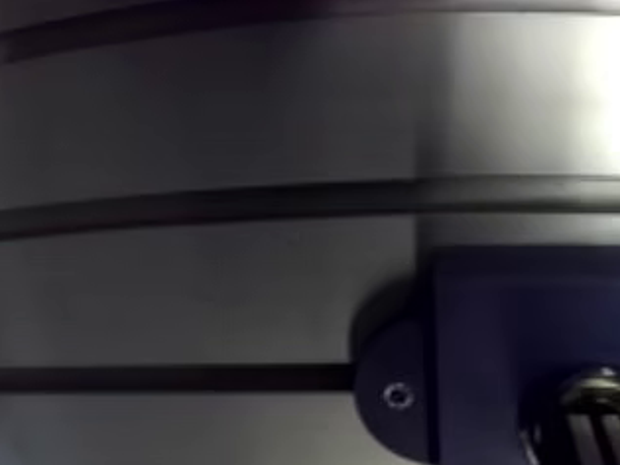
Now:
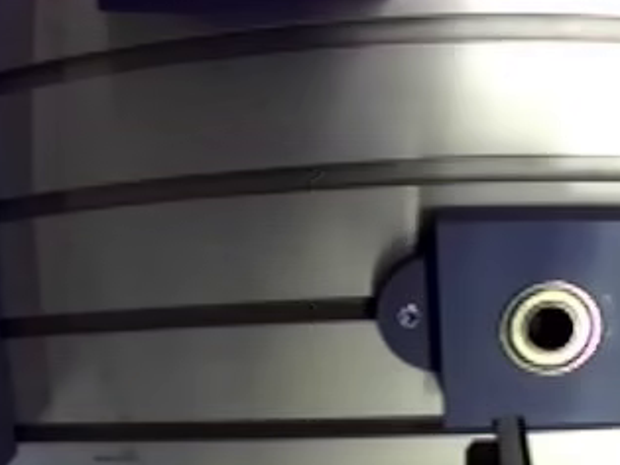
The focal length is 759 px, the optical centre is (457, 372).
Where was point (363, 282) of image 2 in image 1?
[337, 344]
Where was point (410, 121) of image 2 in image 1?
[400, 127]
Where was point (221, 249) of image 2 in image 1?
[149, 295]
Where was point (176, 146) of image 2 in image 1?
[86, 160]
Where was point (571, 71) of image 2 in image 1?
out of view
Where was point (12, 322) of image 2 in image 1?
out of view
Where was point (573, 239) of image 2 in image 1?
out of view
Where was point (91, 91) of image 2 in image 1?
out of view
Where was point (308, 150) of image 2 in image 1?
[258, 165]
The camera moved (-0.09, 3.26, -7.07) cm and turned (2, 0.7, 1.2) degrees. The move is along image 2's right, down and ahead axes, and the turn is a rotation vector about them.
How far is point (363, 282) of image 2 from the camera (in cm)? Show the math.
Match in image 1: (337, 344)
Lens distortion: small
Without the rotation = (337, 344) rotated by (-2, -0.7, -1.2) degrees = (327, 373)
Disparity in y = 373 - 282 = 91 px
Pixels from centre = 373 - 372 = 1 px
Depth = (focal length * move down - pixels from centre * move ahead) / disparity = (759 * 3.26 - 1 * (-7.07)) / 91 = (2474.34 - (-7.07)) / 91 = 2481.41 / 91 = 27.3 cm
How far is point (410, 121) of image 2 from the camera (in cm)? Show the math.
Match in image 1: (400, 127)
Lens distortion: too large to triangulate
Depth ≈ 24.7 cm
